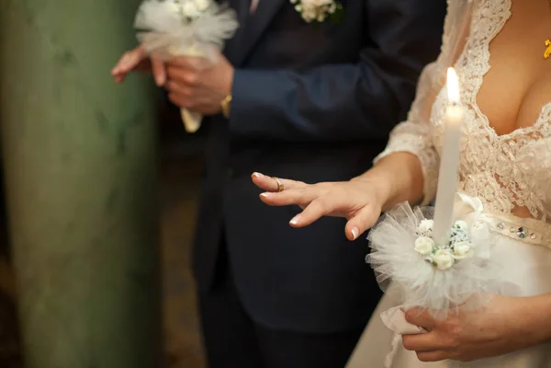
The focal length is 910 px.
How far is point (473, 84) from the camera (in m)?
1.20
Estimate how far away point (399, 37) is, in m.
1.44
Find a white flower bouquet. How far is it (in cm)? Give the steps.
Pixel: (434, 260)
Edges: (370, 244), (513, 286)
Span in the image = √((513 − 370)² + (286 − 244)²) = 149 px
True span ≈ 16.9 cm
Distance from the camera = focal length × true span ÷ span in the image = 910 × 16.9 ÷ 149 = 103.2 cm
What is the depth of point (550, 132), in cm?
108.3
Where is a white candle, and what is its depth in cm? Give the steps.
Pixel: (448, 162)
Edges: (441, 243), (454, 70)
Span in the image = √((454 − 441)² + (243 − 70)²) = 173 px
True span ≈ 18.0 cm
Distance from the camera = focal length × true span ÷ span in the image = 910 × 18.0 ÷ 173 = 94.7 cm
